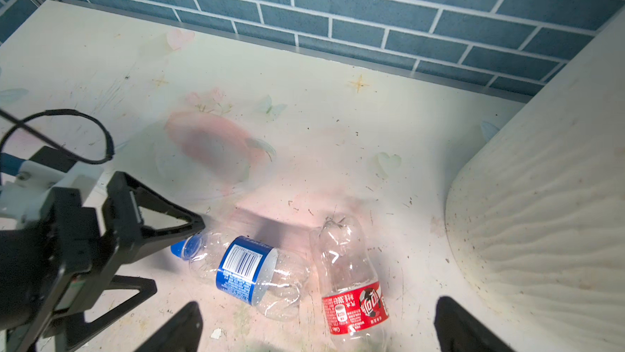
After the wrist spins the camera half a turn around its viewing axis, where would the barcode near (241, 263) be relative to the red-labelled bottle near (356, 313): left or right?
Right.

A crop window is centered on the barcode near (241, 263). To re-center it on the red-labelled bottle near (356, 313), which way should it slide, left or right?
Right.

